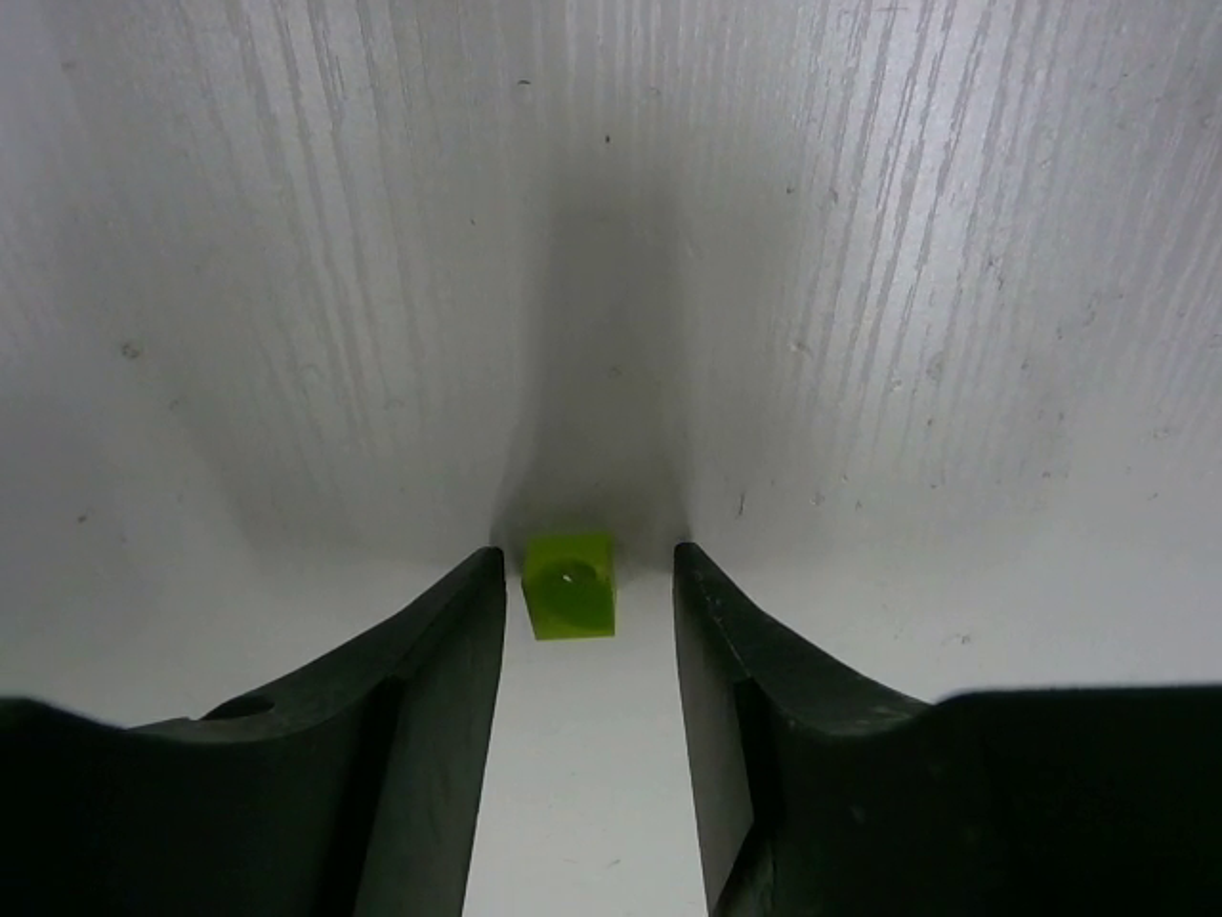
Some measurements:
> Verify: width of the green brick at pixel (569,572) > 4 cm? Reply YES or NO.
NO
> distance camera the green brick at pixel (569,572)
14.2 cm
